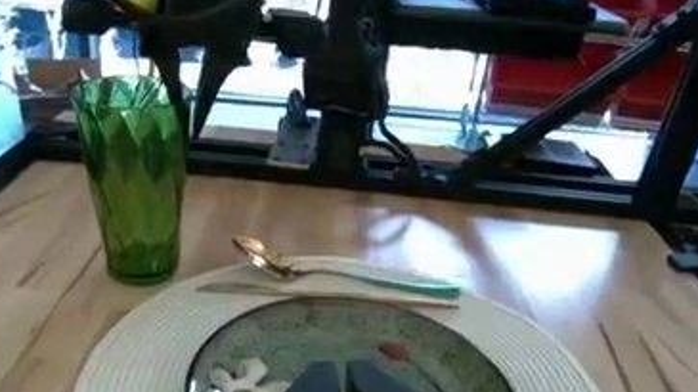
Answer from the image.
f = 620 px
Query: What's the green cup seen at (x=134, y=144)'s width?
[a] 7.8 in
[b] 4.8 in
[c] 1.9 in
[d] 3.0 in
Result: d
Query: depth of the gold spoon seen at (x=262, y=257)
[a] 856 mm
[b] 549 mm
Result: b
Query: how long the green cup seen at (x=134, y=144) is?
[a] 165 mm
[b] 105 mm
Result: a
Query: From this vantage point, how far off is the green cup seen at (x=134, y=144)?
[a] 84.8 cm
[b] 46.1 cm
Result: b
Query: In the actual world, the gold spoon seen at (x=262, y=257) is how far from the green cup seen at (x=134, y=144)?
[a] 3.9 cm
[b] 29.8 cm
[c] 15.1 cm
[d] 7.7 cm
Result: c
